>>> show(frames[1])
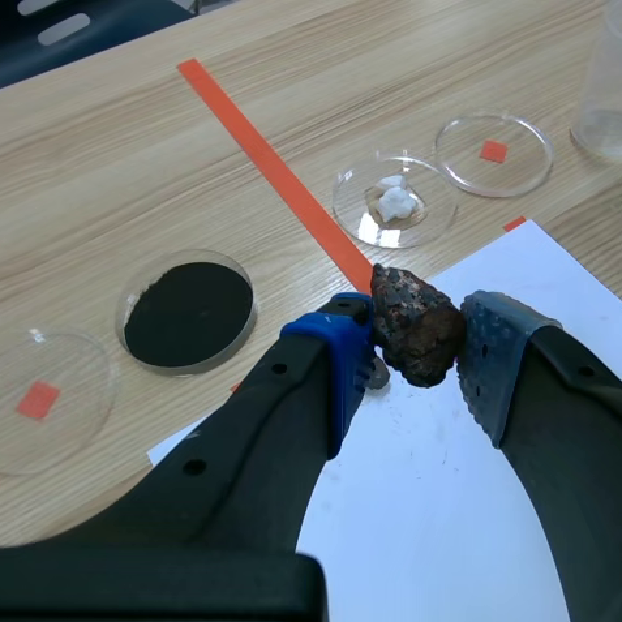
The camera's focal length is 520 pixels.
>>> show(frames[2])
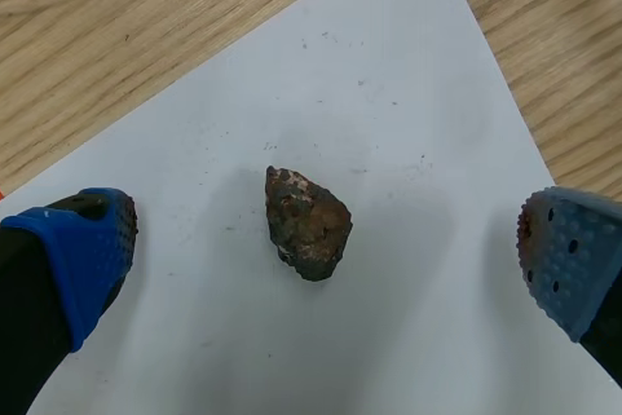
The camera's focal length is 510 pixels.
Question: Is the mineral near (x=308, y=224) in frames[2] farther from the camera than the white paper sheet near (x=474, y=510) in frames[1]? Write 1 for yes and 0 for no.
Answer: 0

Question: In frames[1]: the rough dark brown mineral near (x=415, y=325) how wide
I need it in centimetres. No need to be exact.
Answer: Approx. 3 cm.

